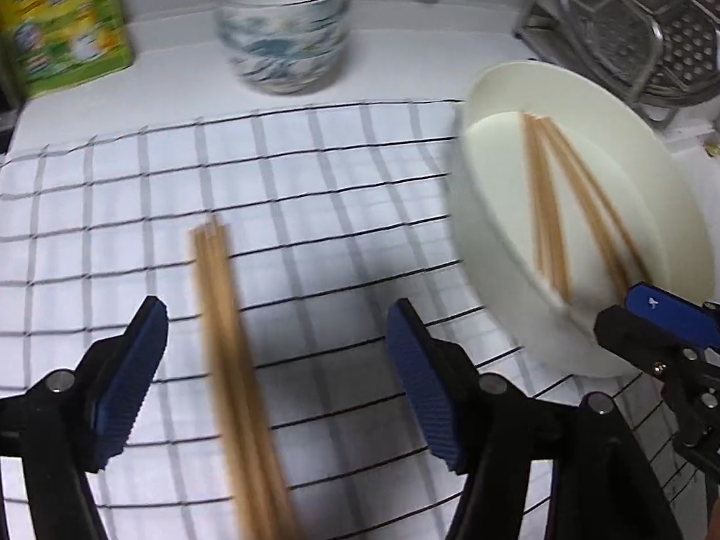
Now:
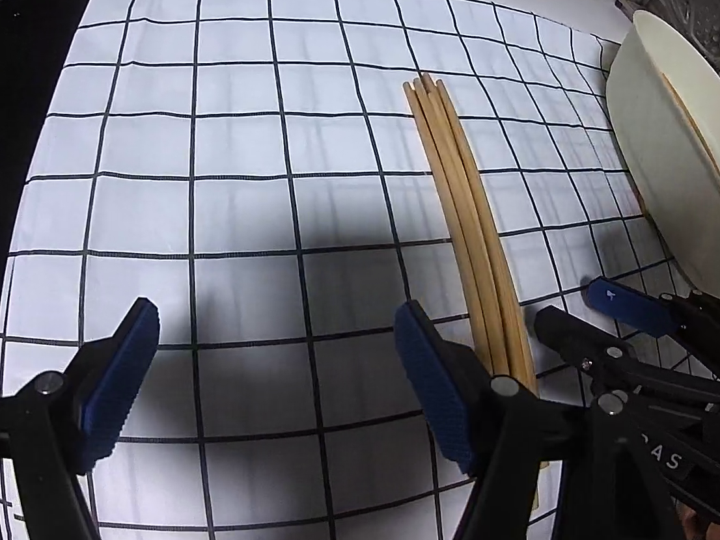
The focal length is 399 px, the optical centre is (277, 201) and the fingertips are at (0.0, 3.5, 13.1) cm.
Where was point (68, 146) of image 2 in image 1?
out of view
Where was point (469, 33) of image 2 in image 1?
[277, 152]
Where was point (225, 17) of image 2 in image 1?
[57, 187]
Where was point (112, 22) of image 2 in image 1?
out of view
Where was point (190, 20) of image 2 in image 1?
[35, 192]
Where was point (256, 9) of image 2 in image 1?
[80, 175]
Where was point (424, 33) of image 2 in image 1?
[223, 167]
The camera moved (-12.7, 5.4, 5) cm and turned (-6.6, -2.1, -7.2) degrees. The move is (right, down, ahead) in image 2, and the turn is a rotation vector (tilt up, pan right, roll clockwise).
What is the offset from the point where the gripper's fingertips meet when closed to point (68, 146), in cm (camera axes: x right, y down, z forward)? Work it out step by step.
Same point in image 1: out of view, so can't triangulate
Depth ≈ 18.0 cm
Right of the camera ≈ -10.5 cm
Down from the camera ≈ -2.8 cm
From the fingertips = (right, down, depth) - fingertips = (-10.5, -2.8, 18.0) - (0.0, 3.5, 13.1) = (-10.5, -6.3, 4.9) cm
Is that point where the fingertips would close? no
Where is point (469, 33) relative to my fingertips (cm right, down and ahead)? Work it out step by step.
Same point in image 1: (277, 152)
Lens distortion: too large to triangulate
Depth ≈ 25.9 cm
Right of the camera ≈ 14.6 cm
Down from the camera ≈ -12.8 cm
From the fingertips = (right, down, depth) - fingertips = (14.6, -12.8, 25.9) - (0.0, 3.5, 13.1) = (14.6, -16.3, 12.8) cm
Is that point where the fingertips would close? no
